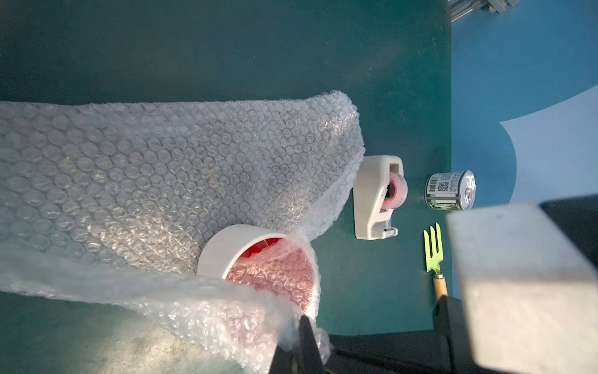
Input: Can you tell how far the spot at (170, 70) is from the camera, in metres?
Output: 0.180 m
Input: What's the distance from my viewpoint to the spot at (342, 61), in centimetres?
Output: 29.0 cm
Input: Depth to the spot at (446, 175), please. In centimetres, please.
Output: 41.6 cm
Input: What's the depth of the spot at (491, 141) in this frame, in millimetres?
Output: 456 mm
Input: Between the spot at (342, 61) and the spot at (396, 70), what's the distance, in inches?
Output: 5.2 in
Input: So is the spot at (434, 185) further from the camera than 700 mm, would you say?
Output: No
